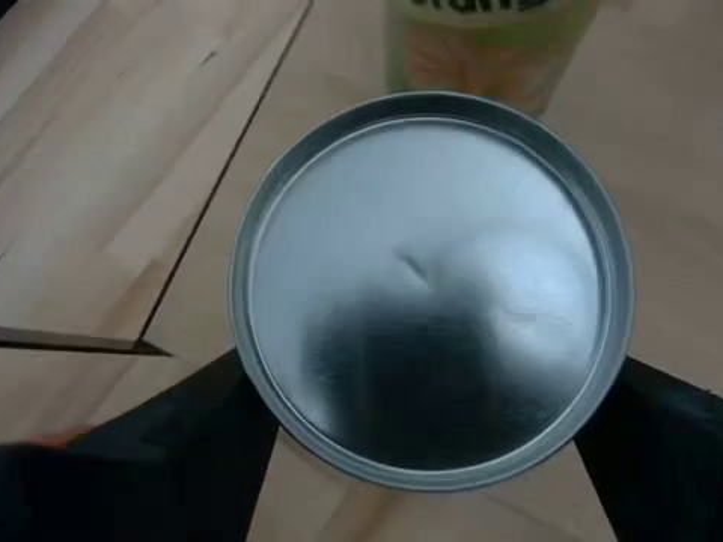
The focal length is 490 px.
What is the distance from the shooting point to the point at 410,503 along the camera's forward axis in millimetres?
209

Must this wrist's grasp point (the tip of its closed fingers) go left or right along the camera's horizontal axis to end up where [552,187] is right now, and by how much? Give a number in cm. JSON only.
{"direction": "right", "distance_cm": 1.9}

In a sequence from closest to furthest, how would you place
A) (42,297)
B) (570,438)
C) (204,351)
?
(570,438), (204,351), (42,297)

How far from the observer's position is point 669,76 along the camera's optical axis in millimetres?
196

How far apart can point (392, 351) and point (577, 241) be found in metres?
0.038

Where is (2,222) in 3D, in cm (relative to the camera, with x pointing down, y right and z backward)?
(-2.4, -17.5, -24.4)

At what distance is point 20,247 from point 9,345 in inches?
1.85

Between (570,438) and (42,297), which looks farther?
(42,297)

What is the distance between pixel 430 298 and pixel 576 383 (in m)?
0.028

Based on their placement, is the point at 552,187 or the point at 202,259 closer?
the point at 552,187

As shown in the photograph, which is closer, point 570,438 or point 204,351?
point 570,438

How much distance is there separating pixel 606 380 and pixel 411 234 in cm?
4.0

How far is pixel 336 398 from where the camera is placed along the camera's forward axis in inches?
3.27

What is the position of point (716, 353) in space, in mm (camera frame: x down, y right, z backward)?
(31, 133, -175)

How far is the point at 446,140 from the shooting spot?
8.9cm

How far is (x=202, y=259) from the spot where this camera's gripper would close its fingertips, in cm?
11.6

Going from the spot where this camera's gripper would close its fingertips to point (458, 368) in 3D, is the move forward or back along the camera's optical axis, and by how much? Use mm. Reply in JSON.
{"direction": "back", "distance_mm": 26}

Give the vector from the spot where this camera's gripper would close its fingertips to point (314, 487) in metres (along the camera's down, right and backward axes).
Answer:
(0.075, -0.036, -0.105)

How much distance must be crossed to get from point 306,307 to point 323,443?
23 mm

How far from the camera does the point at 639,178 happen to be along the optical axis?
0.617 feet

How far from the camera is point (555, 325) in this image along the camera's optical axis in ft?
0.268

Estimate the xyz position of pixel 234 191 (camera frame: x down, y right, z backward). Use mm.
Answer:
(-31, -50, -196)

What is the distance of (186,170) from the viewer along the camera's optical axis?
0.243m

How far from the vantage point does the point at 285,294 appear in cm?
8.6

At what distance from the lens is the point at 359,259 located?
86 mm

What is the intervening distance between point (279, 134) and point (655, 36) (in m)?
0.163

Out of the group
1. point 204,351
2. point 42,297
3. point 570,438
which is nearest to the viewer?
point 570,438
